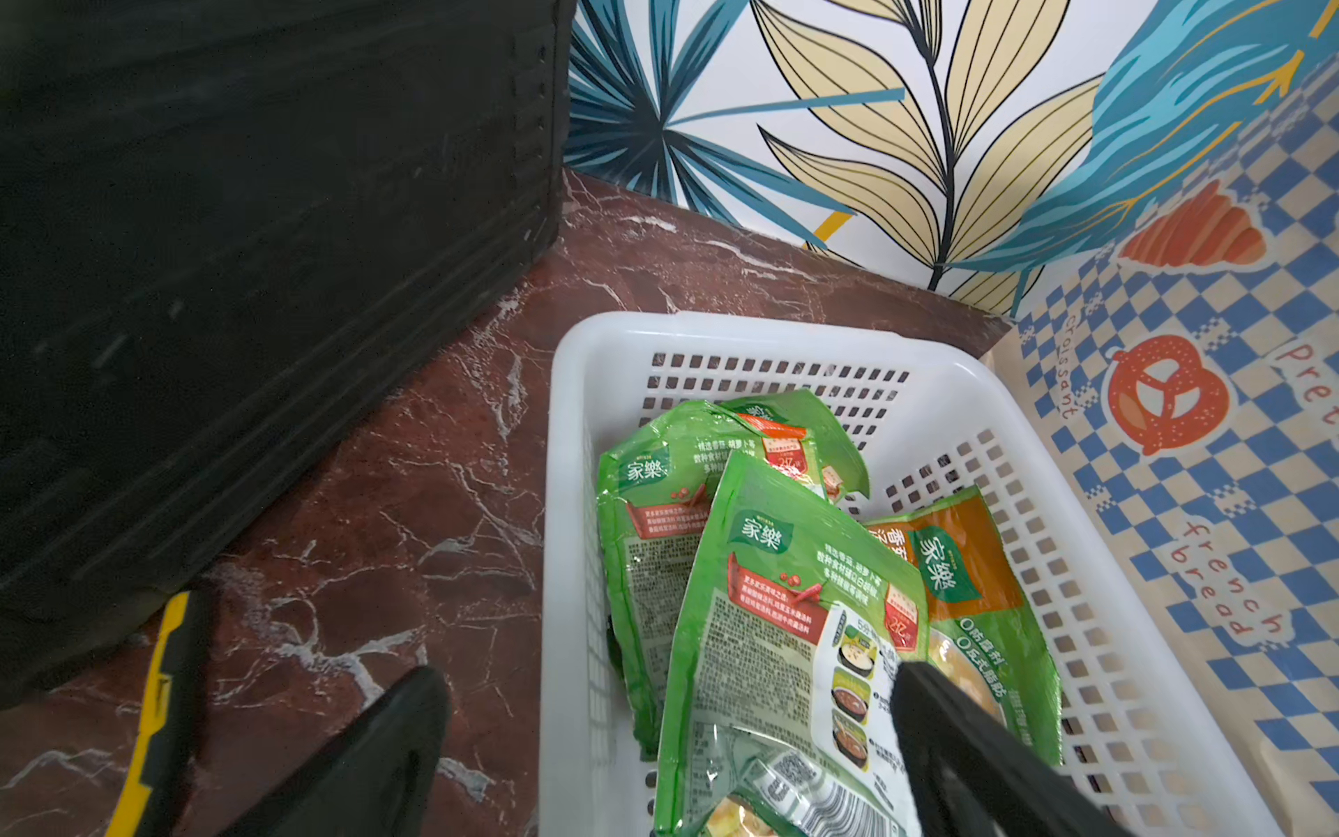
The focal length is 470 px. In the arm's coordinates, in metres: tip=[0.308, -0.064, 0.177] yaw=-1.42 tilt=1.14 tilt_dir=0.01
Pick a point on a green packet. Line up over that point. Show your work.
Green packet: at (802, 617)
Going straight down, the gripper lands at: (602, 724)
Error right in the image ≈ 0.087 m
Error up in the image ≈ 0.041 m
Image right, in the arm's axes = (cos(yaw), sin(yaw)) = (cos(-1.42), sin(-1.42)) = (0.150, -0.989)
Image up, in the arm's axes = (-sin(yaw), cos(yaw)) = (0.989, 0.150)
Move = error right × image right + error up × image up = 0.087 × (0.150, -0.989) + 0.041 × (0.989, 0.150) = (0.054, -0.080) m
Target = tip + move = (0.308, -0.064) + (0.054, -0.080) = (0.362, -0.144) m
Distance to move = √(0.054² + (-0.080)²) = 0.097 m
Lined up to begin with (within 0.02 m)? 0.097 ≥ 0.02, so no
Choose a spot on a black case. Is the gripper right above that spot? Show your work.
Black case: at (281, 178)
Going straight down, the gripper lands at: (602, 724)
Error right in the image ≈ -0.136 m
Error up in the image ≈ 0.143 m
Image right, in the arm's axes = (cos(yaw), sin(yaw)) = (cos(-1.42), sin(-1.42)) = (0.150, -0.989)
Image up, in the arm's axes = (-sin(yaw), cos(yaw)) = (0.989, 0.150)
Move = error right × image right + error up × image up = -0.136 × (0.150, -0.989) + 0.143 × (0.989, 0.150) = (0.121, 0.156) m
Target = tip + move = (0.308, -0.064) + (0.121, 0.156) = (0.429, 0.092) m
Distance to move = √(0.121² + 0.156²) = 0.197 m
Lined up (within 0.02 m)? 0.197 ≥ 0.02, so no
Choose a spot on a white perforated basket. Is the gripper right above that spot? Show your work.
White perforated basket: at (936, 425)
Going straight down, the gripper lands at: (602, 724)
Error right in the image ≈ 0.201 m
Error up in the image ≈ 0.158 m
Image right, in the arm's axes = (cos(yaw), sin(yaw)) = (cos(-1.42), sin(-1.42)) = (0.150, -0.989)
Image up, in the arm's axes = (-sin(yaw), cos(yaw)) = (0.989, 0.150)
Move = error right × image right + error up × image up = 0.201 × (0.150, -0.989) + 0.158 × (0.989, 0.150) = (0.186, -0.175) m
Target = tip + move = (0.308, -0.064) + (0.186, -0.175) = (0.494, -0.239) m
Distance to move = √(0.186² + (-0.175)²) = 0.255 m
Lined up (within 0.02 m)? 0.255 ≥ 0.02, so no
